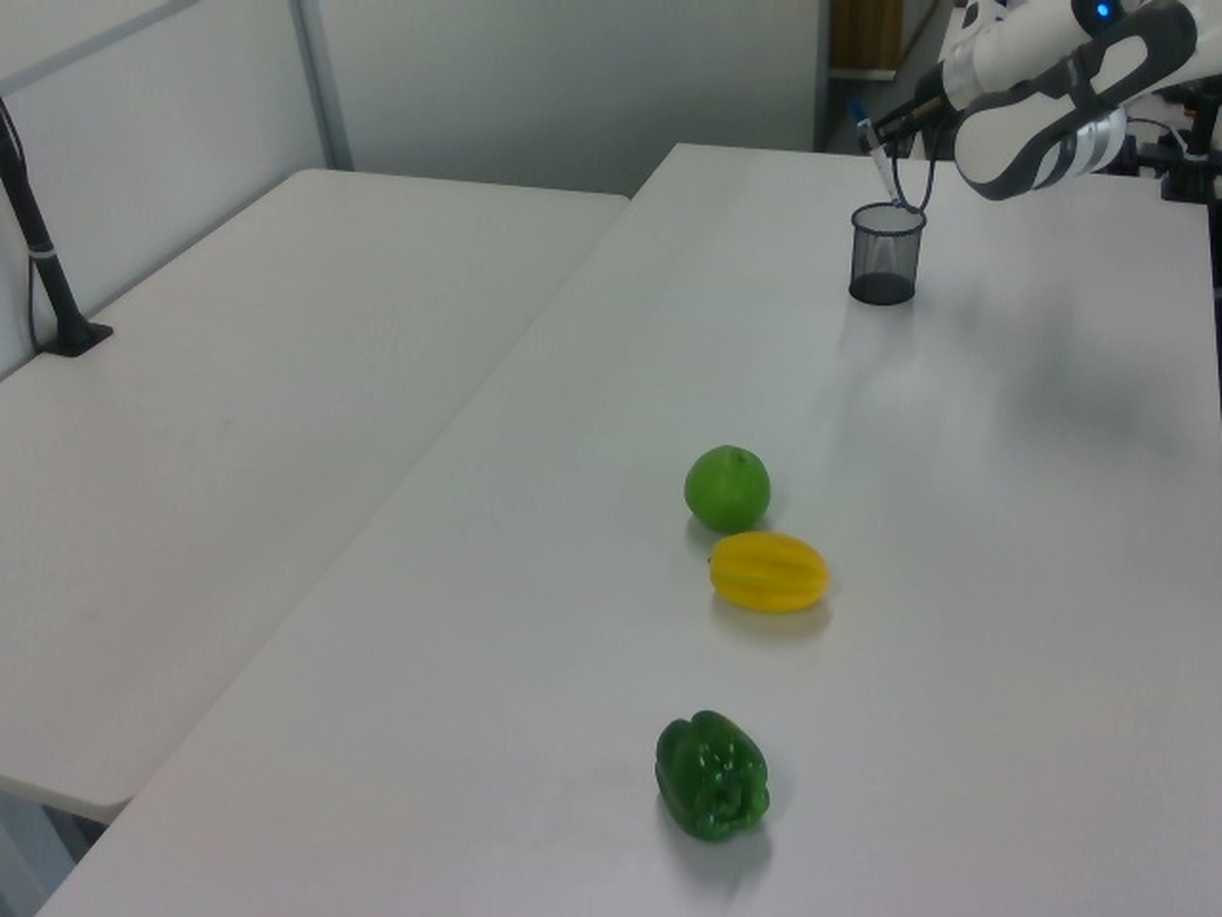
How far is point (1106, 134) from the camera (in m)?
1.131
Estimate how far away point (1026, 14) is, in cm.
113.2
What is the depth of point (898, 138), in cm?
135.5
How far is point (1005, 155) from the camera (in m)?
1.093
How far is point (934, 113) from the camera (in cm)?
127.3
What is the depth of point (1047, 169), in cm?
111.0
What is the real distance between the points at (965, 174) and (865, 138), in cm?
28.3
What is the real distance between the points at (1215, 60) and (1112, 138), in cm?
17.7
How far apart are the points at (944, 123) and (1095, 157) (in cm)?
19.0
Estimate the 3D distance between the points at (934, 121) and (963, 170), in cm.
17.1
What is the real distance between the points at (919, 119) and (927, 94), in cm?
3.1
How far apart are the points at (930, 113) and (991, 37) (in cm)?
11.5
